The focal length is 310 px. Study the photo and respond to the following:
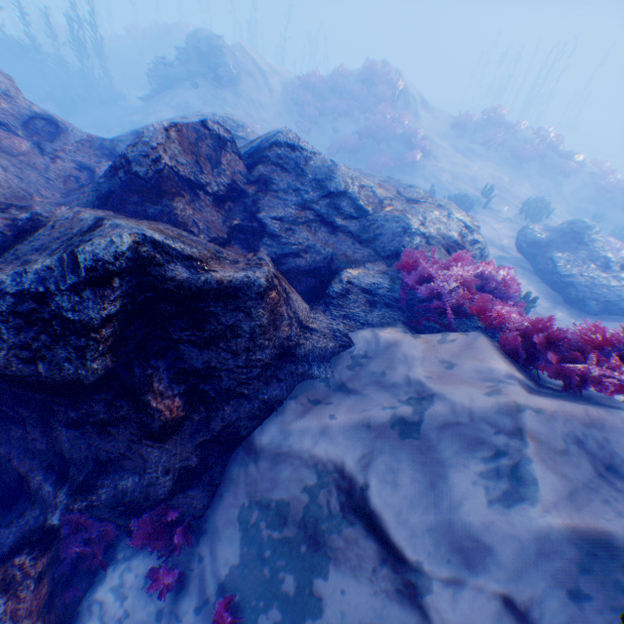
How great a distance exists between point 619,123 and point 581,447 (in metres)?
84.8

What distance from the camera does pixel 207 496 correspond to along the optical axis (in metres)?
3.83

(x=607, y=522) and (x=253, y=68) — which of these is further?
(x=253, y=68)

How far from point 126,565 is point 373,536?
309 cm

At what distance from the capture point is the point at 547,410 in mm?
2660

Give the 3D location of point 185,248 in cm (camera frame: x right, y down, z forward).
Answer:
(-122, -62, 303)

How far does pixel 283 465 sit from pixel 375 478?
1121 millimetres

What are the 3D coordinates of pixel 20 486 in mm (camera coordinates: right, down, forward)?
(-3276, 1959, 3512)

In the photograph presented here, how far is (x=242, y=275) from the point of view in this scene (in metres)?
3.23

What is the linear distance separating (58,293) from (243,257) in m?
1.84

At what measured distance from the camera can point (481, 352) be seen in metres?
3.46

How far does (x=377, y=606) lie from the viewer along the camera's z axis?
268cm

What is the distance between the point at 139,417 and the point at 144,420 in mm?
56

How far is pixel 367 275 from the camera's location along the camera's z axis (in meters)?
4.75

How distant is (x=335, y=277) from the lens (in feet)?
15.1

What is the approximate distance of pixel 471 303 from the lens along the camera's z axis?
4.40 meters

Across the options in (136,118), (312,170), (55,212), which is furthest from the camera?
(136,118)

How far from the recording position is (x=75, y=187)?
5.89 metres

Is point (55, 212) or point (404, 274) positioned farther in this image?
point (404, 274)

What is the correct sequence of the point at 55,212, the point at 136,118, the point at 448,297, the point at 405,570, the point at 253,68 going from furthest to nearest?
the point at 253,68 → the point at 136,118 → the point at 448,297 → the point at 55,212 → the point at 405,570

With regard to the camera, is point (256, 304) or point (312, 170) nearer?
point (256, 304)

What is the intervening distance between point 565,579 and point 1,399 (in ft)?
17.2

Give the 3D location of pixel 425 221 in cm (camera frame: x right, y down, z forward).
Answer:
(209, -166, 573)
